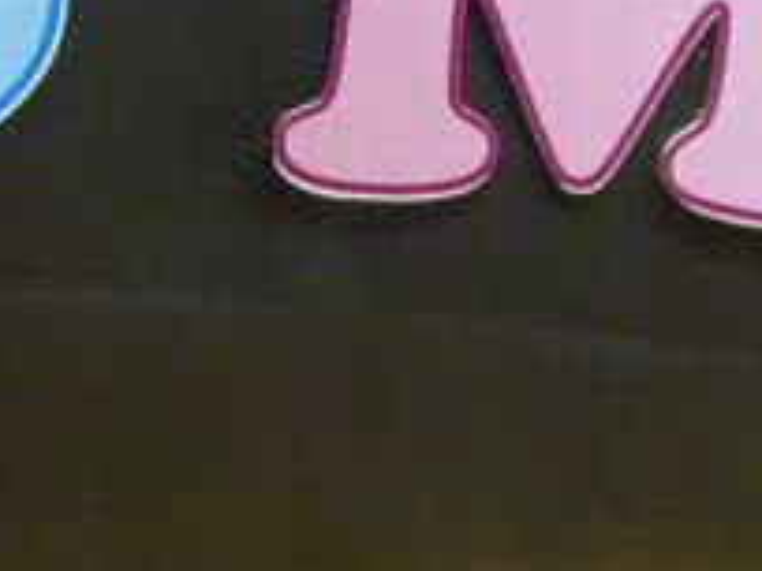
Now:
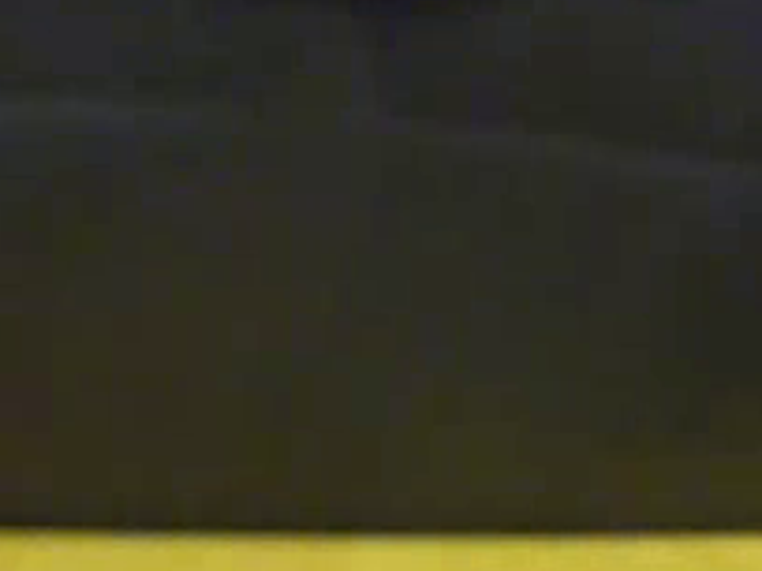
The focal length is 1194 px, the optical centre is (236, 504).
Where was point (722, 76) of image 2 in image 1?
[618, 268]
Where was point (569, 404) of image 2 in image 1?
[510, 521]
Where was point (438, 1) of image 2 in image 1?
[402, 220]
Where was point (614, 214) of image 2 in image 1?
[538, 377]
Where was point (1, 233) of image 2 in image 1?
[85, 385]
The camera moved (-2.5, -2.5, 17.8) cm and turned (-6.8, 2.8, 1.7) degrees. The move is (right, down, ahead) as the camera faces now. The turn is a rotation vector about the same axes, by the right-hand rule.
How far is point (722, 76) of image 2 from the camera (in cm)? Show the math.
Same point in image 1: (618, 268)
Lens distortion: too large to triangulate
Depth ≈ 43.4 cm
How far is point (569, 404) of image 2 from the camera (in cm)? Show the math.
Same point in image 1: (510, 521)
Lens distortion: too large to triangulate
Depth ≈ 54.5 cm
